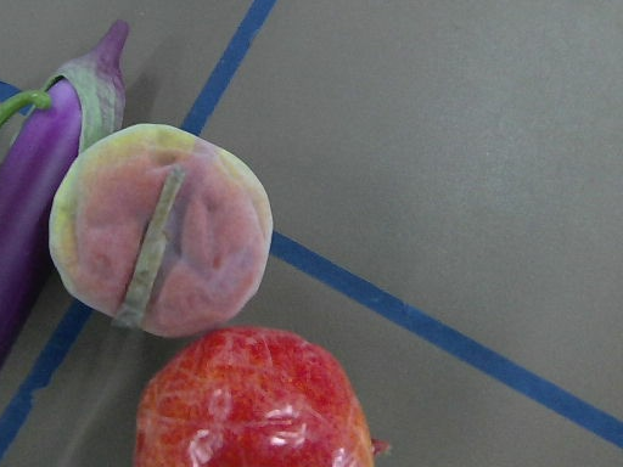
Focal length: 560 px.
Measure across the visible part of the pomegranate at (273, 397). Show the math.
True span: about 7.3 cm
Edges: (142, 397), (355, 397)
Span in pixels = 355 - 142 = 213 px
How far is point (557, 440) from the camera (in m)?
0.231
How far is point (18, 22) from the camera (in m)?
0.281
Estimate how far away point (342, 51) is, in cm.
27.7
